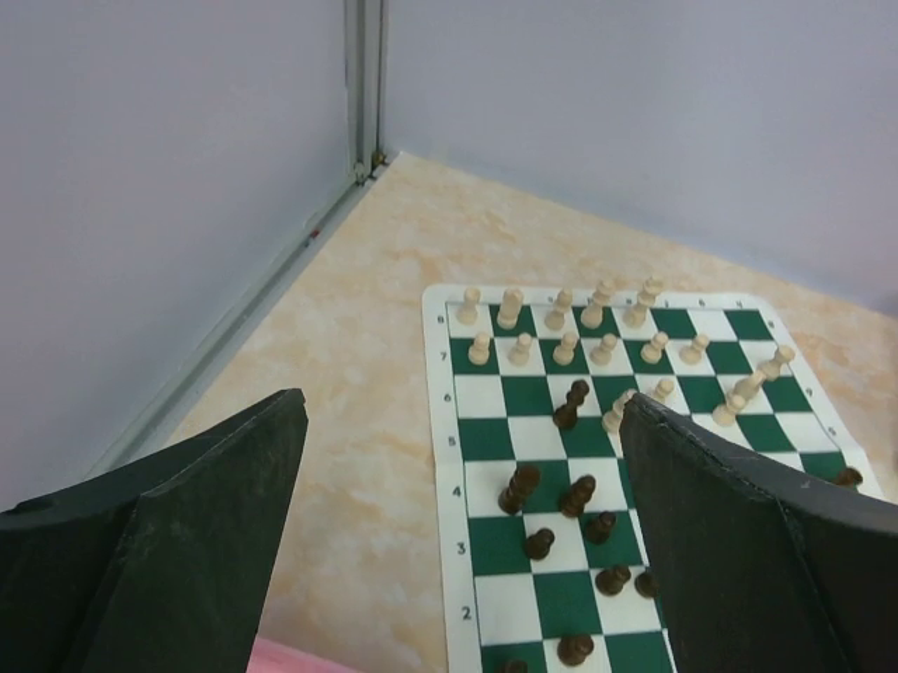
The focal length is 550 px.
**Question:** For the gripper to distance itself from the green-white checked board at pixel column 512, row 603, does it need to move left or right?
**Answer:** left

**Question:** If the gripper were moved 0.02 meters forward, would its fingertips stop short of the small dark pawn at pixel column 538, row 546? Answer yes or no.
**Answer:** Yes

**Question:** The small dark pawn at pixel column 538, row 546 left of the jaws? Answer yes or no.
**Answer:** No

